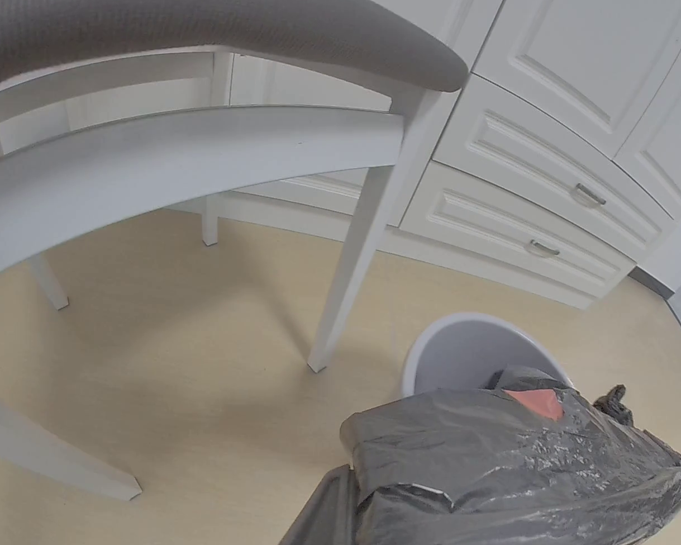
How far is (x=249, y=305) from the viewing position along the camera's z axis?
0.516 meters

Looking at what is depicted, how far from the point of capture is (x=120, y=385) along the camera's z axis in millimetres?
350

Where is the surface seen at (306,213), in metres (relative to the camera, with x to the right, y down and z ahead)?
(-0.077, -0.137, 0.672)

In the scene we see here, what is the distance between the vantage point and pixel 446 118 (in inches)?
19.91

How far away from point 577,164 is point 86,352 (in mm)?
1009

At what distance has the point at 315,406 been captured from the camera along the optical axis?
0.407 meters

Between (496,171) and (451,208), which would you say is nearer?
(496,171)

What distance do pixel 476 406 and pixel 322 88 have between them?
1.809ft

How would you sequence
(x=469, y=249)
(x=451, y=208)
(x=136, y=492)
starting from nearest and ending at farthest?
(x=136, y=492)
(x=451, y=208)
(x=469, y=249)

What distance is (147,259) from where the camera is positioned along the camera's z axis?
536 millimetres

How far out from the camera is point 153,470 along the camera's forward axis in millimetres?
283

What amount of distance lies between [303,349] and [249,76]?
493 mm

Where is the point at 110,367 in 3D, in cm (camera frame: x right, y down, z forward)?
(-36.0, 13.2, 36.4)

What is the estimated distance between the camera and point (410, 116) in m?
0.205

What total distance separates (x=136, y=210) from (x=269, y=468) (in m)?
0.360

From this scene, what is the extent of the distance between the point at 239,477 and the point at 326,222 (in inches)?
21.51

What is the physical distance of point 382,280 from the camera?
0.662 m

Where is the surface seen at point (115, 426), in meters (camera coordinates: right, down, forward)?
(-0.319, 0.200, 0.306)

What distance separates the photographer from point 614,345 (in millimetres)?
767

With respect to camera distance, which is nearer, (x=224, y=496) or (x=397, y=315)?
(x=224, y=496)

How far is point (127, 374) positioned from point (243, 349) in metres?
0.190

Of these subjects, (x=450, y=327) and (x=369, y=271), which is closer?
(x=450, y=327)

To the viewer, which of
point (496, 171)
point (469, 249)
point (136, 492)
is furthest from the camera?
point (469, 249)
